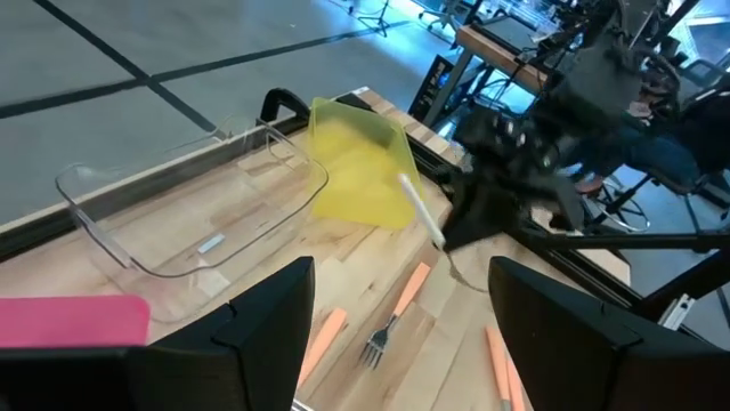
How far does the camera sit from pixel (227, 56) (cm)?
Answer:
244.1 cm
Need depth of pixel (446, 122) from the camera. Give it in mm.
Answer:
2843 mm
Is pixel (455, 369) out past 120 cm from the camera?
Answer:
No
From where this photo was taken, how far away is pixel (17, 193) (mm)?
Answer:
1274 mm
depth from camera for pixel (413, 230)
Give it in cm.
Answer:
64.1 cm
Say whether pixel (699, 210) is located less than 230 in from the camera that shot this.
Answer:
Yes
